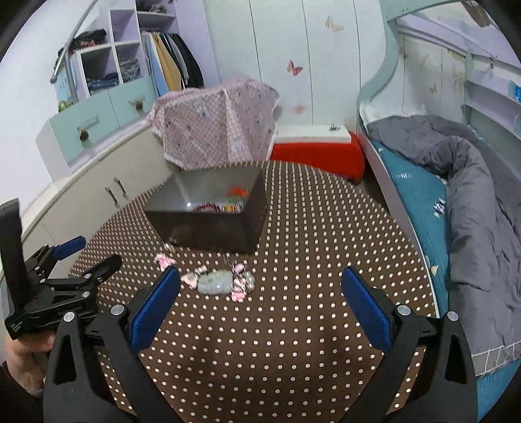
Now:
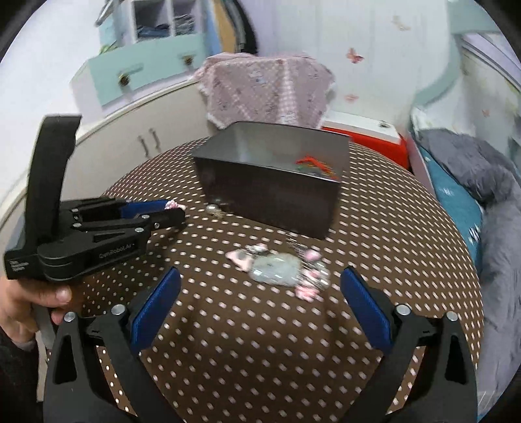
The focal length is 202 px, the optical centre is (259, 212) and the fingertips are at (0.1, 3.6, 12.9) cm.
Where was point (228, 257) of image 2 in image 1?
[182, 280]
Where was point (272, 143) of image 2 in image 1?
[206, 185]
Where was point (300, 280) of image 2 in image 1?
[232, 288]
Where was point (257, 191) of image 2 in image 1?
[195, 229]
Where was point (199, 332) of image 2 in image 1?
[169, 336]
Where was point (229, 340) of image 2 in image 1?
[190, 338]
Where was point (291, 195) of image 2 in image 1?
[215, 227]
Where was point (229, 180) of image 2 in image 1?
[174, 224]
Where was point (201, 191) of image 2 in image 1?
[157, 234]
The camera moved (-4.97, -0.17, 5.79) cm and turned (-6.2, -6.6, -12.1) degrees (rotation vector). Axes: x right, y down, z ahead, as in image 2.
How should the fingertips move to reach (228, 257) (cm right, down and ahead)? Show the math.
Match in image 1: (182, 280)
Lens distortion: too large to triangulate
Depth by eye ≈ 17.2 cm
Right of the camera ≈ -2.7 cm
Down from the camera ≈ 4.0 cm
From the fingertips = (right, down, depth) - fingertips = (-2.7, 4.0, 17.2) - (0.1, 3.6, 12.9) = (-2.8, 0.4, 4.3) cm
Between the fingers? no
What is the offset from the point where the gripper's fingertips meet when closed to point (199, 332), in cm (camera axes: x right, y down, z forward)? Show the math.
Match in image 1: (169, 336)
Lens distortion: too large to triangulate
Depth by eye ≈ 12.8 cm
Right of the camera ≈ -4.6 cm
Down from the camera ≈ 9.1 cm
From the fingertips = (right, down, depth) - fingertips = (-4.6, 9.1, 12.8) - (0.1, 3.6, 12.9) = (-4.7, 5.5, -0.1) cm
Between the fingers? no
